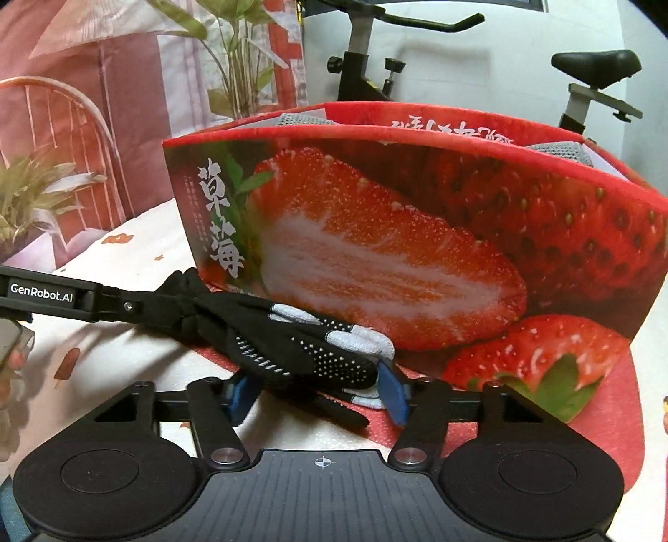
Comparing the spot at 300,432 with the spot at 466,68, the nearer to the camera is the spot at 300,432.
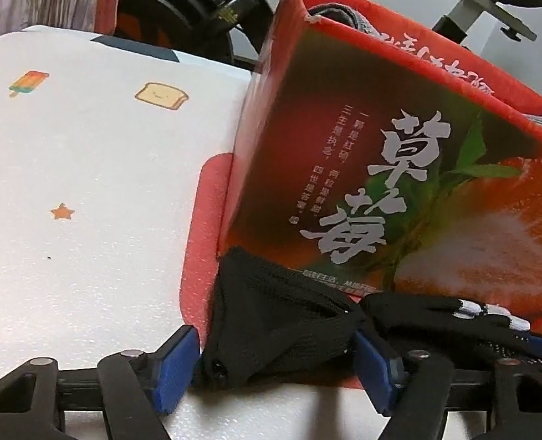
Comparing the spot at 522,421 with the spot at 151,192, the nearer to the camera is the spot at 522,421.
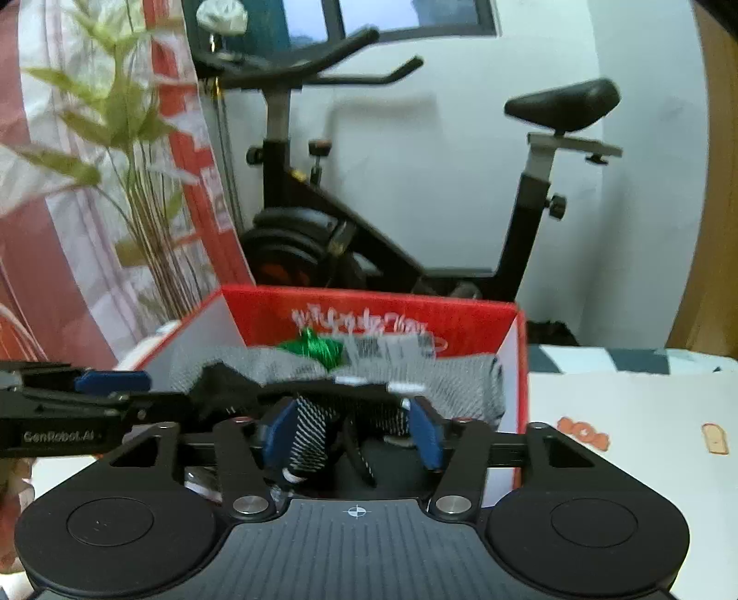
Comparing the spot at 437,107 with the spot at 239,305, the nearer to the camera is the spot at 239,305.
